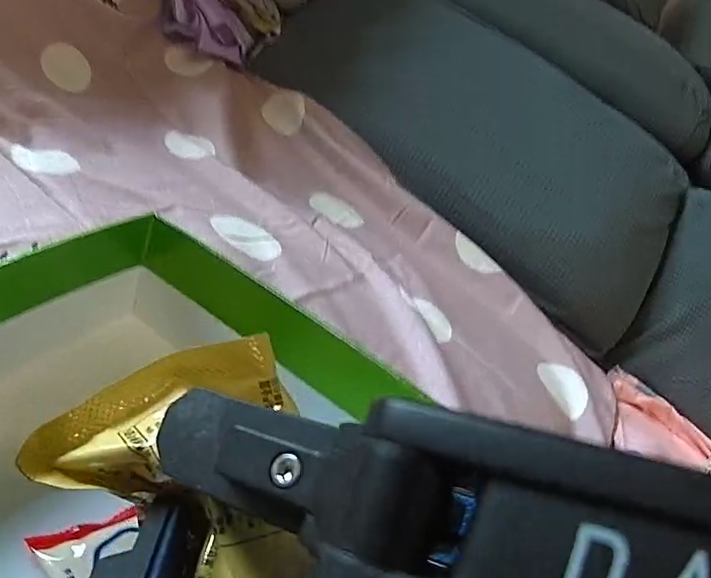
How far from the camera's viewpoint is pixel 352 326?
40.4 cm

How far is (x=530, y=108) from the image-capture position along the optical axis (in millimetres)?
690

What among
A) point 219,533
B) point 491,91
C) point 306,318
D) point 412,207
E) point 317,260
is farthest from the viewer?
point 491,91

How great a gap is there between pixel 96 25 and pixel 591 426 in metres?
0.710

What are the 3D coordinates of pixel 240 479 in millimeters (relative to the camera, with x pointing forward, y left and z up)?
(72, 16, -28)

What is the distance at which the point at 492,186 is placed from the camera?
25.77 inches

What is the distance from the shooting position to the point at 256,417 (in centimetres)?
8.1

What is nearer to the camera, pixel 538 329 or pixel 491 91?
pixel 538 329

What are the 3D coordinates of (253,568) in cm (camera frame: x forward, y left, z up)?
(9.6, 2.0, -5.7)

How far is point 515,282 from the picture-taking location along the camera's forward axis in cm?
64.3

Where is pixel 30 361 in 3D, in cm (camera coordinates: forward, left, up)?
(22.5, 16.0, -3.2)

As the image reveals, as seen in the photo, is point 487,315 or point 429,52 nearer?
point 487,315

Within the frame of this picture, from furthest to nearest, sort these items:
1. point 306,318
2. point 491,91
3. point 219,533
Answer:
point 491,91 → point 306,318 → point 219,533

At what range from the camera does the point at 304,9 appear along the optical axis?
0.767m

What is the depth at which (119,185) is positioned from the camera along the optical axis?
415mm

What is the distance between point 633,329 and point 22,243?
0.726m

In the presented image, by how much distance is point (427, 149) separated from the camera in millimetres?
671

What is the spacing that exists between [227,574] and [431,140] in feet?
2.122

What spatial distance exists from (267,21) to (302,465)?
820mm

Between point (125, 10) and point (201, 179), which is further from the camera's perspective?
point (125, 10)

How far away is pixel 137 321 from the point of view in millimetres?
289

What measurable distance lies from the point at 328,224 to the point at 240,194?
0.097 m

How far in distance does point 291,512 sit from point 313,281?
1.218ft
